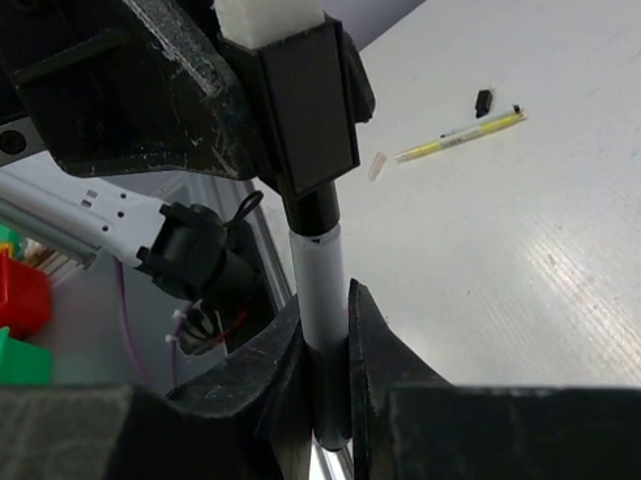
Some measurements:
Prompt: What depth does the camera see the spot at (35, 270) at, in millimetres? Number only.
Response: 866

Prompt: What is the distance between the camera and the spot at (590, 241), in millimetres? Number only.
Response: 420

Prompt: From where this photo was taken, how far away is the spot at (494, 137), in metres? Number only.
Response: 0.526

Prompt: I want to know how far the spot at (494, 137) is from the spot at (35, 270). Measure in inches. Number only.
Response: 29.5

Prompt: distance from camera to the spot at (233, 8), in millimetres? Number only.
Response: 59

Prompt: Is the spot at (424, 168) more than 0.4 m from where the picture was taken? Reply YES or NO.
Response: YES.

